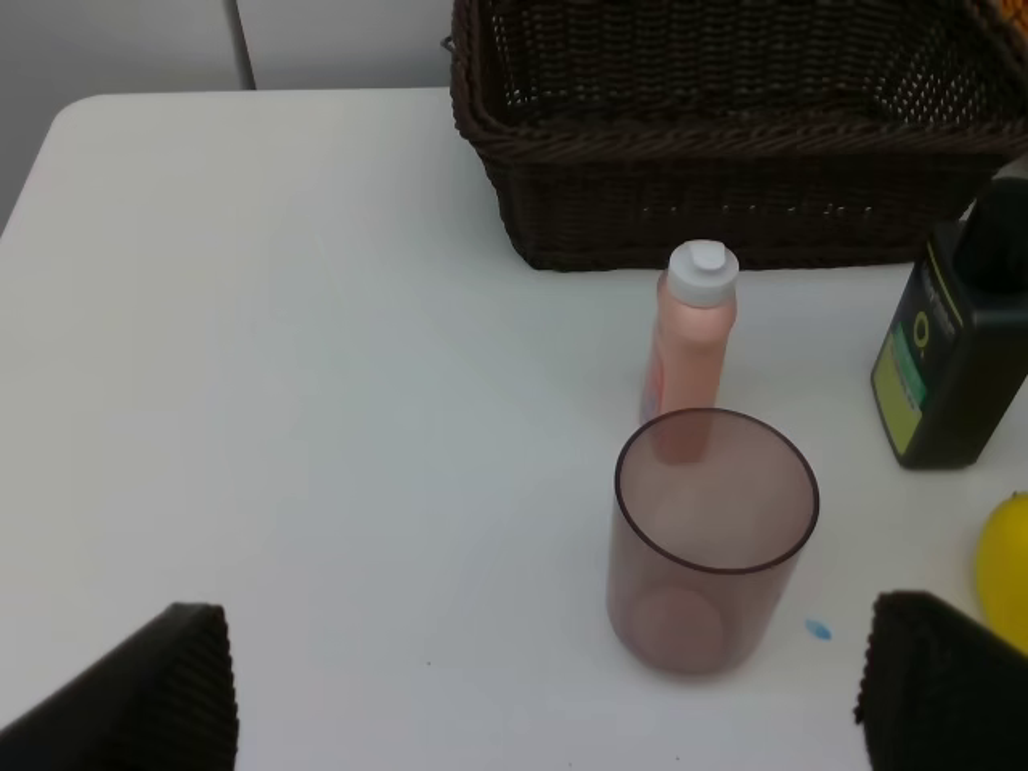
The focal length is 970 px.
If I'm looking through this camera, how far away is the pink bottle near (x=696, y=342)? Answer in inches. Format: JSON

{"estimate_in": 15.7}

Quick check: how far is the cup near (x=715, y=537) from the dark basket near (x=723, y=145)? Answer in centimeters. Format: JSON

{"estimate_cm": 20.0}

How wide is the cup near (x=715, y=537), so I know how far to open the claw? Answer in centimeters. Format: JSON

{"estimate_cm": 6.8}

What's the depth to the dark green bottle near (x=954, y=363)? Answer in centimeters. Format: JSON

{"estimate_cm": 40.2}

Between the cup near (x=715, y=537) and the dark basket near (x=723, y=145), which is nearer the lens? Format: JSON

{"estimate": "cup"}

